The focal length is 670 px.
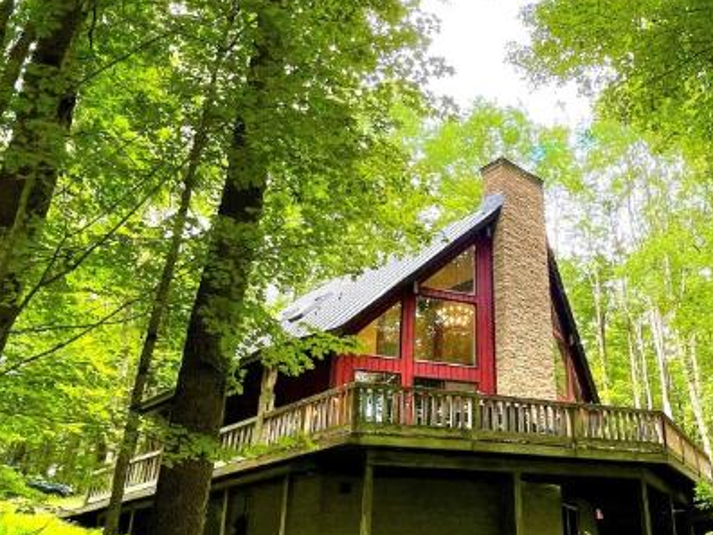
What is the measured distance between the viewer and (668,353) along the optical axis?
22013mm

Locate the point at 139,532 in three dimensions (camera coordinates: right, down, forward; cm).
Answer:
(-464, 604, 1821)

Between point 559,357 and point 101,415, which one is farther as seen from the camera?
point 559,357

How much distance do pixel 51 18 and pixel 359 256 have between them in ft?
9.01

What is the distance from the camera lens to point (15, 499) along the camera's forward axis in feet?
47.8

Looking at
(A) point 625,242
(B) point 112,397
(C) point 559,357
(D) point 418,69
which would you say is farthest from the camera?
(A) point 625,242

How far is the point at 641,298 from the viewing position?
20541mm

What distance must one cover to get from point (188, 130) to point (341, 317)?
30.5 feet

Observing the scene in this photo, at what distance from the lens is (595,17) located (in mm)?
5453

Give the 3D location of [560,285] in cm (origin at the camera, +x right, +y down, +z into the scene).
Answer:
(539, 45, 1667)

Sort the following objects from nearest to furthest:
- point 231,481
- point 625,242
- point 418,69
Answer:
point 418,69, point 231,481, point 625,242

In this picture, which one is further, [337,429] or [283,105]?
[337,429]

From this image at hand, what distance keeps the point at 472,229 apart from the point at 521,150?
7974 millimetres

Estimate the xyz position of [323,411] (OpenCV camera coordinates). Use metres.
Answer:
(-0.32, 2.17, 11.13)

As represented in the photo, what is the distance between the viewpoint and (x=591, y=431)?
10951 millimetres

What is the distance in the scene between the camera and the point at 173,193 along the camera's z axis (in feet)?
18.2

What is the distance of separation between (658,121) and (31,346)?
6741 millimetres

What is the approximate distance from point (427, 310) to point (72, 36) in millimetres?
10778

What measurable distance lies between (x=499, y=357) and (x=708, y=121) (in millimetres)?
9090

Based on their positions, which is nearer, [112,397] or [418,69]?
[418,69]

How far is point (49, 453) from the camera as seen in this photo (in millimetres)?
33731

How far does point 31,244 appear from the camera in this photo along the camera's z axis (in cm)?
448

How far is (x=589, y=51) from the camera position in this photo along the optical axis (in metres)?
6.26
